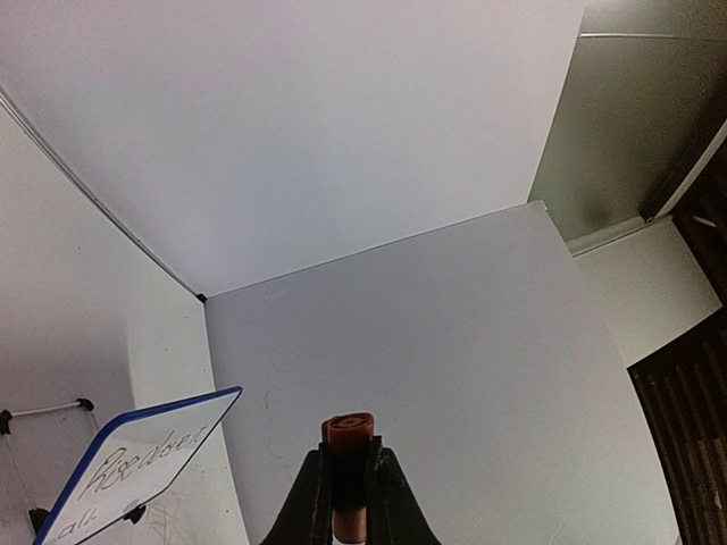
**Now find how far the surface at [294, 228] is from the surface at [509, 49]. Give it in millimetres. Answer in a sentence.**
My estimate is 568 millimeters.

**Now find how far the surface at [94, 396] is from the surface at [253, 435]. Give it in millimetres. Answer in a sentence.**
My estimate is 461 millimeters.

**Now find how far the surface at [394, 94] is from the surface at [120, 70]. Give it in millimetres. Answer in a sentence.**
My estimate is 426 millimeters.

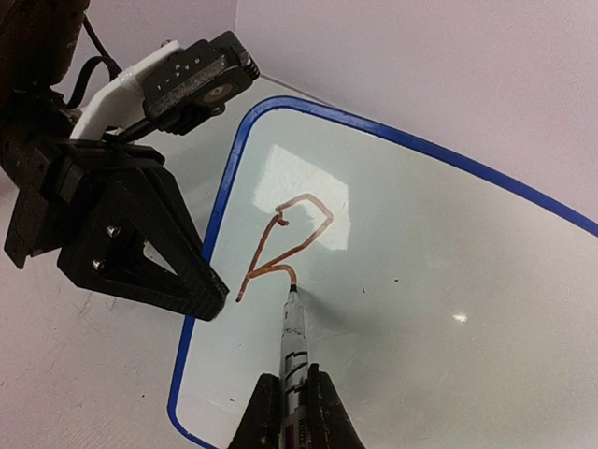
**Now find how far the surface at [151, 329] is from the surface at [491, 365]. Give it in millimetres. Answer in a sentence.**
My estimate is 245 millimeters.

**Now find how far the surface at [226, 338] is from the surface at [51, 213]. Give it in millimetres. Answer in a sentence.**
My estimate is 102 millimeters.

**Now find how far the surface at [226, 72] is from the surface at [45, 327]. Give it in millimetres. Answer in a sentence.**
My estimate is 263 millimeters.

